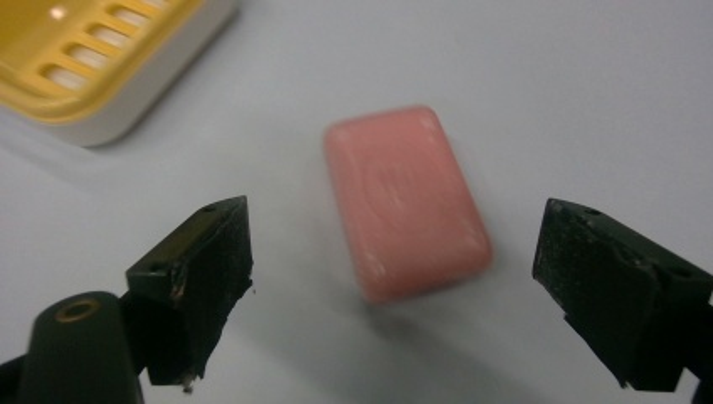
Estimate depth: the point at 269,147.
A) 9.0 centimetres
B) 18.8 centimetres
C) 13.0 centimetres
B
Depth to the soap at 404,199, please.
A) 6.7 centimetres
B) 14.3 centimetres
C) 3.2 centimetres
B
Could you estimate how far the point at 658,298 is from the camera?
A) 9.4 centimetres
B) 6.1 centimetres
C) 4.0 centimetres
B
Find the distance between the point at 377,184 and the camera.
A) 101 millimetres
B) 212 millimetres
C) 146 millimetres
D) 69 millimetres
C
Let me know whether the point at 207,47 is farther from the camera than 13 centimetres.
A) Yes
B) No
A
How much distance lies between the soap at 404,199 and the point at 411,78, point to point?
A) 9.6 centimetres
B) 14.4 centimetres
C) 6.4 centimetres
A
